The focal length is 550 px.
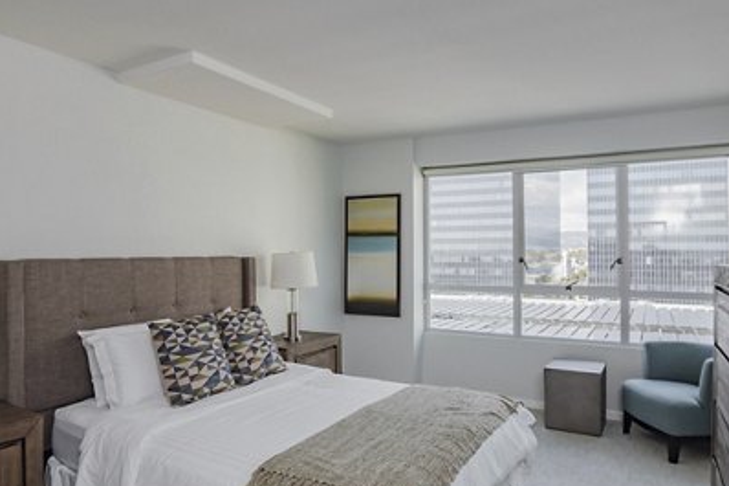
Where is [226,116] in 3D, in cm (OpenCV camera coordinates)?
(-104, -93, 419)

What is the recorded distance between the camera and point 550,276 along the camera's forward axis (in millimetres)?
5011

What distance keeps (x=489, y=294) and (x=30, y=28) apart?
4.08 m

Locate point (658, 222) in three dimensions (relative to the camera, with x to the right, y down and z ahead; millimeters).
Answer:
(2388, -149, 4661)

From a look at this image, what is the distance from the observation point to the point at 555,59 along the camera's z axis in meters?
3.29

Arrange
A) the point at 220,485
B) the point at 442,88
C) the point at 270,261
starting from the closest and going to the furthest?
the point at 220,485, the point at 442,88, the point at 270,261

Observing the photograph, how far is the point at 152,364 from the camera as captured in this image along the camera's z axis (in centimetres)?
294

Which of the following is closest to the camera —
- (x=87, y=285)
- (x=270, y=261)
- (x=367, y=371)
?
(x=87, y=285)

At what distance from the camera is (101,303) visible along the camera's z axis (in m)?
3.06

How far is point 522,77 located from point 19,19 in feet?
9.13

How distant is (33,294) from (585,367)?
3919 millimetres

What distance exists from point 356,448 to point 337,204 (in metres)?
3.65

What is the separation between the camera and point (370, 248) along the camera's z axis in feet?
17.9

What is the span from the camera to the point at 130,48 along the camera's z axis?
2.99 metres

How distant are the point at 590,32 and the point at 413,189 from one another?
2536 mm

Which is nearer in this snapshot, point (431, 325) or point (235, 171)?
point (235, 171)

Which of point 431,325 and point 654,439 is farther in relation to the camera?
point 431,325

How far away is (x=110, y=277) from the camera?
3.12m

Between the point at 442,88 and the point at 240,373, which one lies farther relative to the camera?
the point at 442,88

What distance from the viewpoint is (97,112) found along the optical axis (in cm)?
324

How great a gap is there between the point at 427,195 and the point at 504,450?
10.9 feet

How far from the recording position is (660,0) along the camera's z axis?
2595mm

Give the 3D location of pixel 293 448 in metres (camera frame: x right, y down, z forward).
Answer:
(-0.28, 0.82, 2.14)
